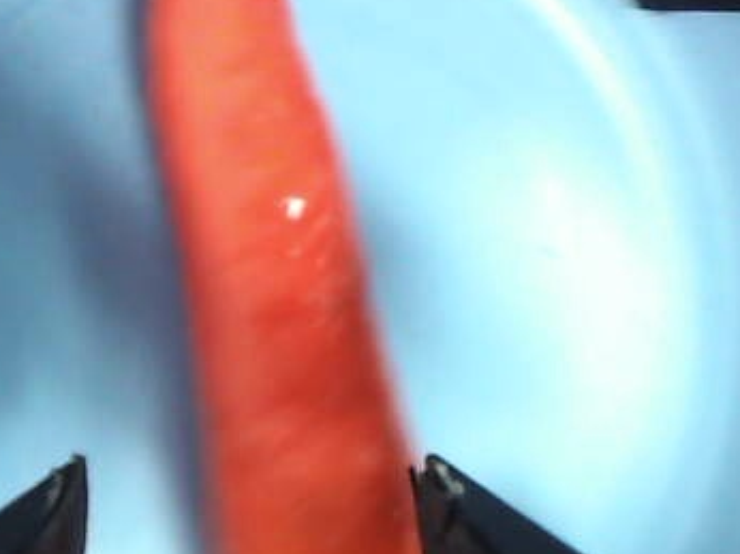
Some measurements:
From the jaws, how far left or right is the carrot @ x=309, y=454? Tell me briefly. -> 0.9 cm right, roughly.
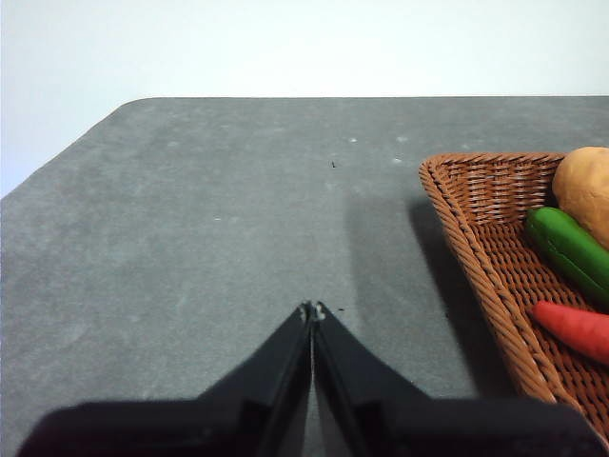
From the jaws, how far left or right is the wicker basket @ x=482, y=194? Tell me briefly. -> 14.9 cm right, roughly.
